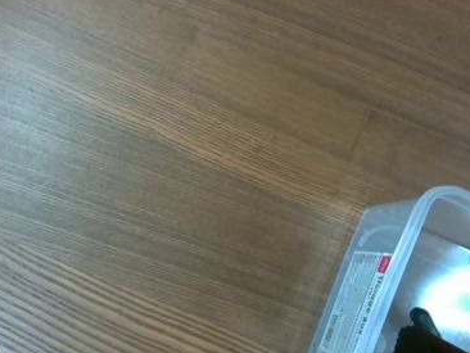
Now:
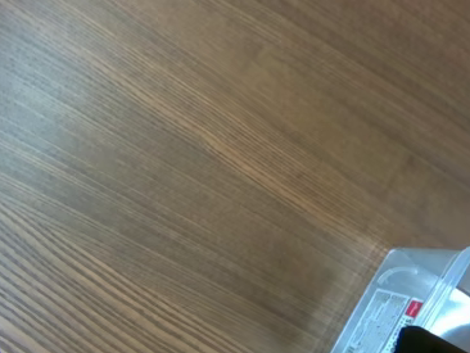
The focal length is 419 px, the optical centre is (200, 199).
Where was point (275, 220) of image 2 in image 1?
[240, 198]
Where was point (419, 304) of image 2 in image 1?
[388, 259]
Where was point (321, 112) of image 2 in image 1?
[270, 82]
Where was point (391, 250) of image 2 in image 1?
[365, 210]
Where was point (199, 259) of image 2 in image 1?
[169, 250]
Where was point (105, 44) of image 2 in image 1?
[42, 54]
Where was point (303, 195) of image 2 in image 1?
[265, 169]
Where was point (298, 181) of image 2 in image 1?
[257, 156]
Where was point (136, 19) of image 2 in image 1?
[68, 25]
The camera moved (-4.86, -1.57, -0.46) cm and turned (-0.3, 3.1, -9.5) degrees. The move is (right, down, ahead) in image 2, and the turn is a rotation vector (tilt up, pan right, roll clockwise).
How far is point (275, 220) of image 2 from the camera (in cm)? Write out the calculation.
In image 1: (240, 198)
Lens distortion: small
With the camera's turn undone = (240, 198) rotated by (0.3, -3.1, 9.5) degrees = (217, 201)
Parallax in x = 217 - 275 = -58 px
Pixels from centre = 217 - 200 = 17 px
Depth = (focal length * move right - pixels from centre * move ahead) / parallax = (419 * (-4.86) - 17 * (-0.46)) / (-58) = (-2036.34 - (-7.82)) / (-58) = -2028.52 / (-58) = 35.0 cm
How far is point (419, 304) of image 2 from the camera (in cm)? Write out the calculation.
In image 1: (388, 259)
Lens distortion: small
With the camera's turn undone = (388, 259) rotated by (0.3, -3.1, 9.5) degrees = (349, 283)
Parallax in x = 349 - 419 = -70 px
Pixels from centre = 349 - 200 = 149 px
Depth = (focal length * move right - pixels from centre * move ahead) / parallax = (419 * (-4.86) - 149 * (-0.46)) / (-70) = (-2036.34 - (-68.54)) / (-70) = -1967.8 / (-70) = 28.1 cm
